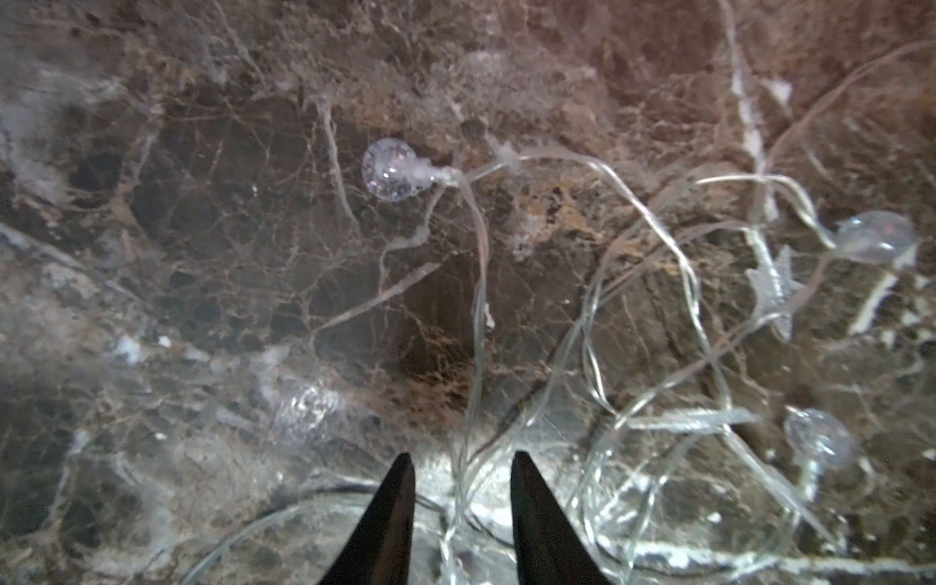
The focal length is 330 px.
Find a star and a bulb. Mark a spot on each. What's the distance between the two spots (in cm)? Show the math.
Star: at (775, 285), depth ≈ 12.0 cm
Bulb: at (820, 439), depth ≈ 12.6 cm
Difference across the image ≈ 6.0 cm
Depth difference = 12.6 - 12.0 = 0.6 cm
Straight-line distance = √(difference across the image² + depth difference²) = √(6.0² + 0.6²) = 6.0 cm
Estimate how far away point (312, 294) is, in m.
0.107
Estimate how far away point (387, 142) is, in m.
0.105
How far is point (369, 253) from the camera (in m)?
0.107
